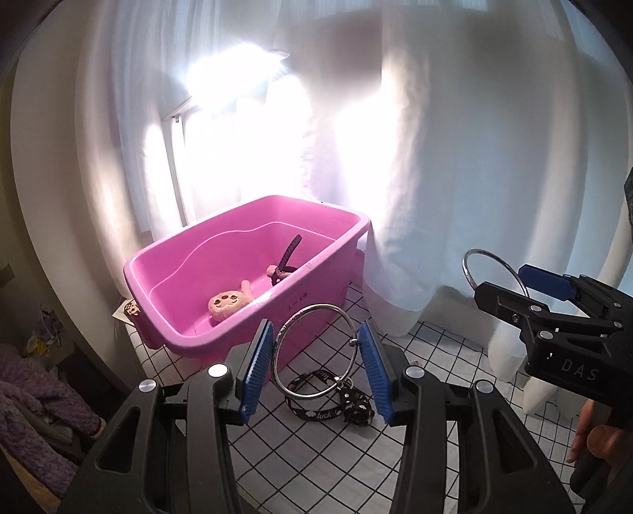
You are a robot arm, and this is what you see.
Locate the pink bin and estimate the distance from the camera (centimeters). (190,340), 18.7 cm
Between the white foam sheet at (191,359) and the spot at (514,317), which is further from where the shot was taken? I don't see a white foam sheet.
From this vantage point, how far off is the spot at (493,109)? 22.8 cm
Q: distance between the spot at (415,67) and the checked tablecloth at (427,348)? 44.1 cm
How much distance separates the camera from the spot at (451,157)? 25.8 cm
